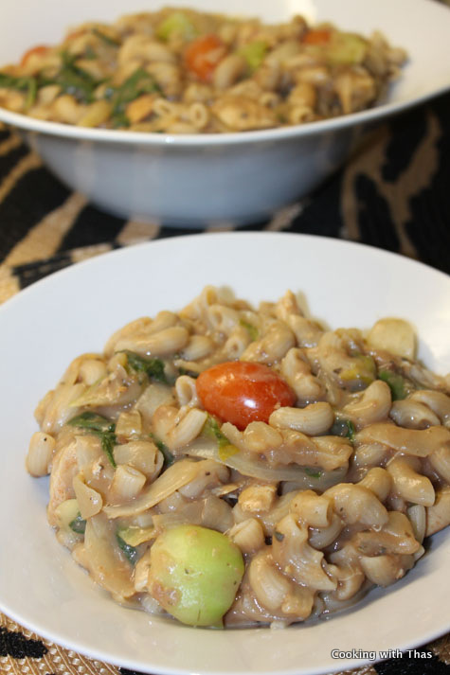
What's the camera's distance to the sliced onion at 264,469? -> 32.9 centimeters
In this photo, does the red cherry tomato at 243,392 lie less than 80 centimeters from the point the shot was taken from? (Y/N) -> Y
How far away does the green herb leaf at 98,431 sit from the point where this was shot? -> 34.6 centimeters
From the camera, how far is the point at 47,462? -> 34.6 centimeters
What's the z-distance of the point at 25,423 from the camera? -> 36.5 centimeters
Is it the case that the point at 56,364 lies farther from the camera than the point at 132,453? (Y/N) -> Y
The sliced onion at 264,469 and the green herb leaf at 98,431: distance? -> 5.2 centimeters
